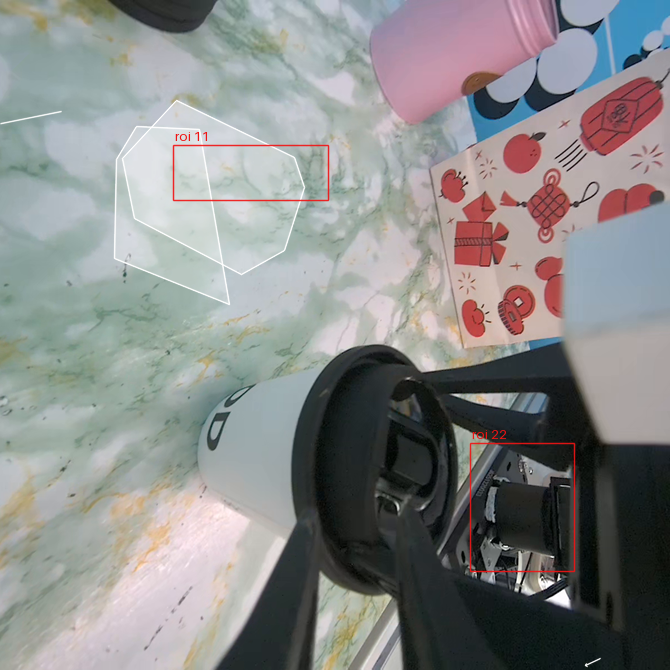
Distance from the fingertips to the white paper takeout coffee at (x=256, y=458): 76 millimeters.
